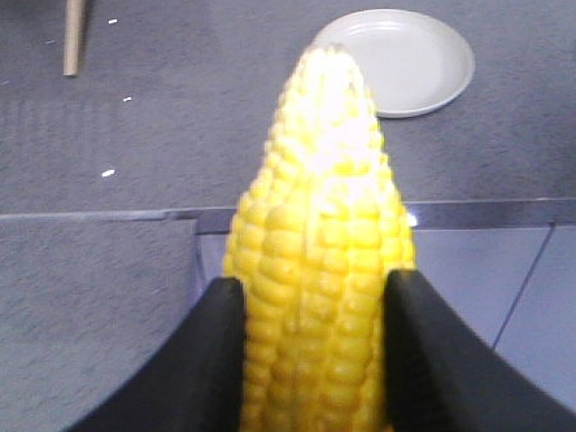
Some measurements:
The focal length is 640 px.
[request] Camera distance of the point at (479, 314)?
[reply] Approximately 86.6 centimeters.
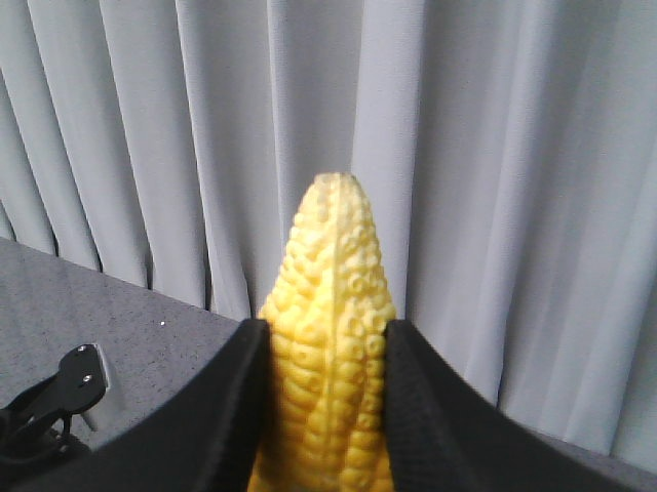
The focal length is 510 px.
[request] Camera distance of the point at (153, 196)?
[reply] Approximately 77.5 centimeters.
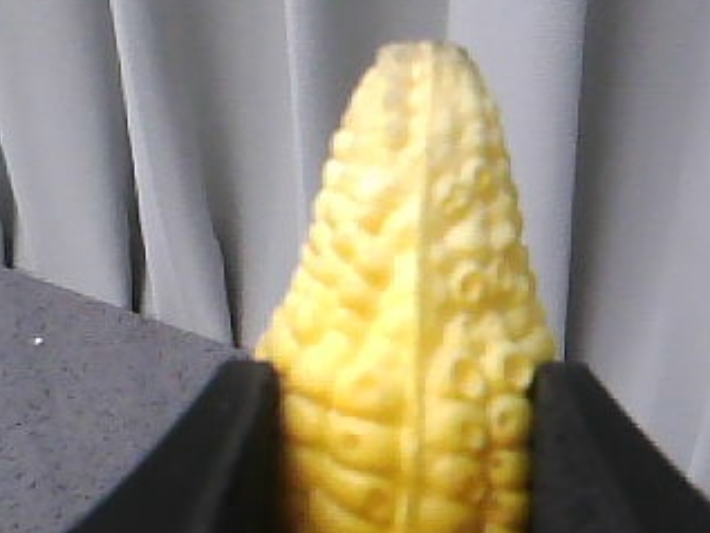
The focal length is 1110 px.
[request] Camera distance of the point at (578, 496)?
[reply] Approximately 8.6 centimeters.
